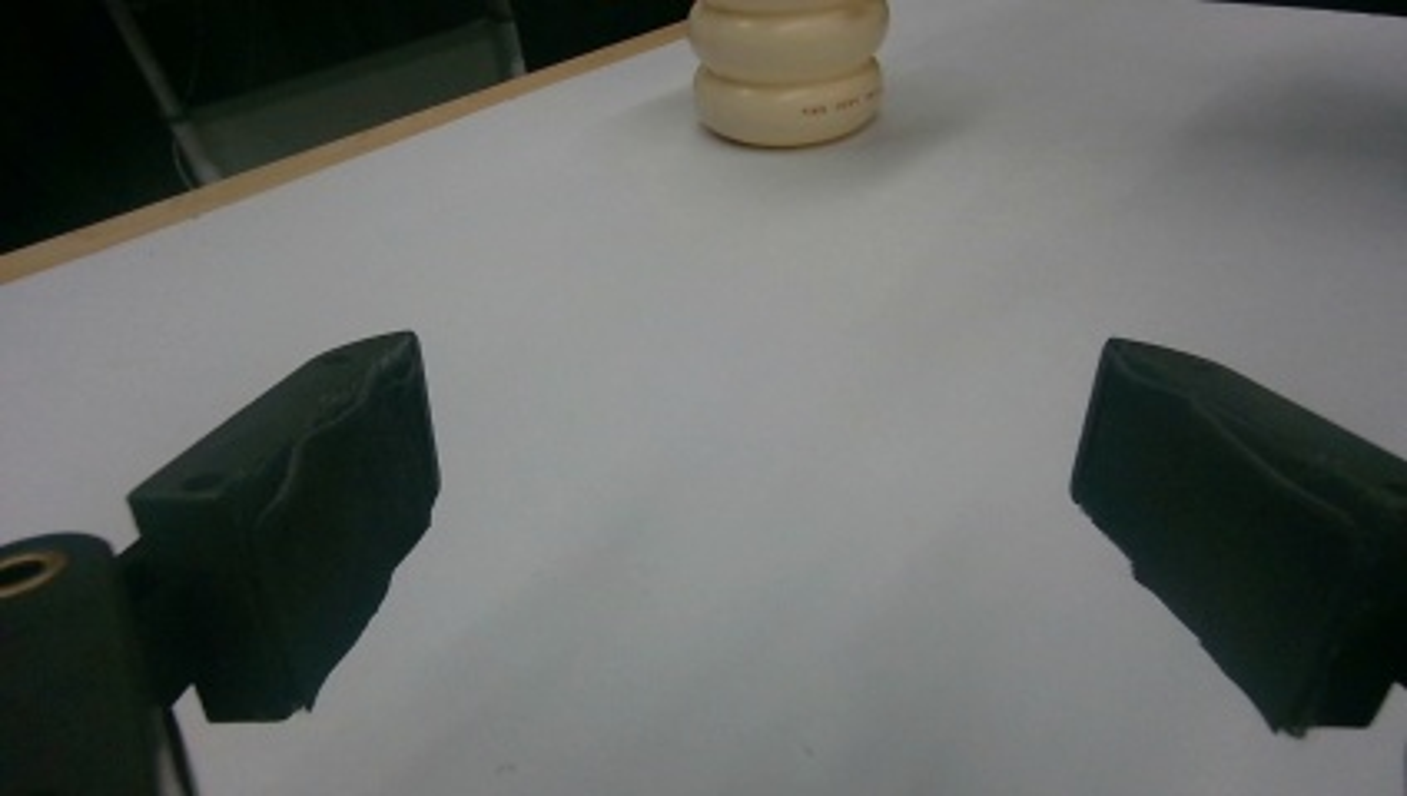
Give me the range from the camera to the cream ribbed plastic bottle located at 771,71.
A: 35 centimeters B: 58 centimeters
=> A
